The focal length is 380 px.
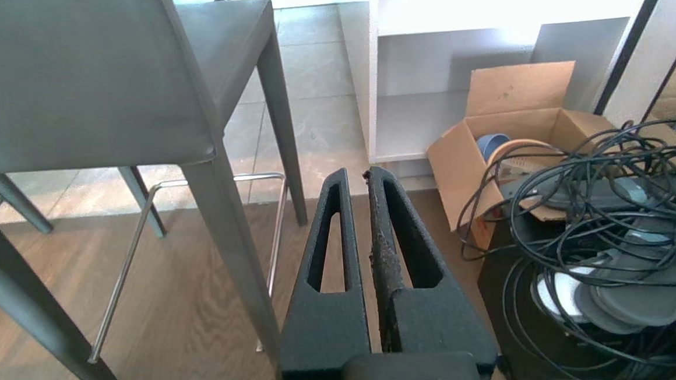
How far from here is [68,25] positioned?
26.4cm

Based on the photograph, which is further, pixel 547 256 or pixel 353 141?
pixel 353 141

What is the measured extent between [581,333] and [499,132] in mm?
597

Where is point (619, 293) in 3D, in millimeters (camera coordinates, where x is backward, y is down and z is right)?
(-461, 128, 347)

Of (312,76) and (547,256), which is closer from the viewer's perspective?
(547,256)

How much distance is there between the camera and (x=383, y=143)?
3.373ft

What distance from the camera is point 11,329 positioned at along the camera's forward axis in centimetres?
81.6

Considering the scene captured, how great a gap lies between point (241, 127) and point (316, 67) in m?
0.53

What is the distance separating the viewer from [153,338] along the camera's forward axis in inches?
30.84

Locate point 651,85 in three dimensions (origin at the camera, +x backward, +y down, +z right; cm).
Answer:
(-77.8, -21.6, 65.0)

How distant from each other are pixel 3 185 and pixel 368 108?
902 millimetres

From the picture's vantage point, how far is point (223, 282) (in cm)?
87.9

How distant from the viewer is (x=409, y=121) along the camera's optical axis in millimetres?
1112

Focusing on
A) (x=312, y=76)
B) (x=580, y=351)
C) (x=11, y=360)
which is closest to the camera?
(x=580, y=351)

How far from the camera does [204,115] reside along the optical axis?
1.072ft

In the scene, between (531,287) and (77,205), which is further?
(77,205)

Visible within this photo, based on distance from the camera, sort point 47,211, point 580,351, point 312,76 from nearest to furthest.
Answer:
1. point 580,351
2. point 47,211
3. point 312,76

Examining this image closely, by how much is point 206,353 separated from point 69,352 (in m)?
0.24

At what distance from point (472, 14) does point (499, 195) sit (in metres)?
0.39

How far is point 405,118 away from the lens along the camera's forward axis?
3.693 ft

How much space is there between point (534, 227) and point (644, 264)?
0.14 m

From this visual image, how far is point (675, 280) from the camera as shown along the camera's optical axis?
458 mm

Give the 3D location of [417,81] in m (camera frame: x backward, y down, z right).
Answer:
(-1.218, -0.351, 0.256)
